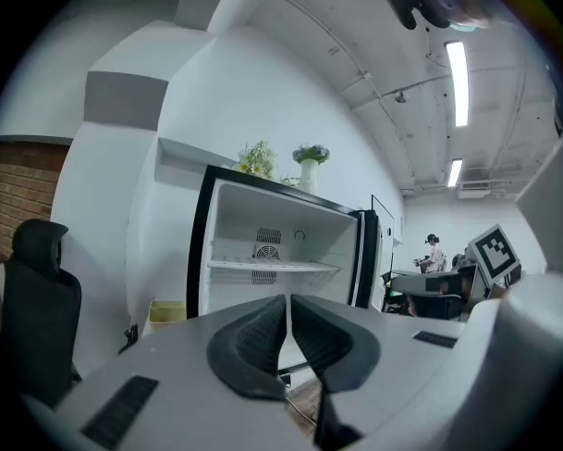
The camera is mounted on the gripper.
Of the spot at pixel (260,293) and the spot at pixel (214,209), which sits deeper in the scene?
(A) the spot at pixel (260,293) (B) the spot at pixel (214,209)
(A) the spot at pixel (260,293)

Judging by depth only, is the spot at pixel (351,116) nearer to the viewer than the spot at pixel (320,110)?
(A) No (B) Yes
(A) No

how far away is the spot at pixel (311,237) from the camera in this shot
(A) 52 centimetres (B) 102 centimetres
(A) 52 centimetres

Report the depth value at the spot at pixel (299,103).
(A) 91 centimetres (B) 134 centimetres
(A) 91 centimetres

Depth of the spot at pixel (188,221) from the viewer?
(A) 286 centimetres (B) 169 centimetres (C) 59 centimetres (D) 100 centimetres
(C) 59 centimetres

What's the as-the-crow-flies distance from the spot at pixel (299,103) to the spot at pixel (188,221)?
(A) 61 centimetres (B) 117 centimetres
(B) 117 centimetres

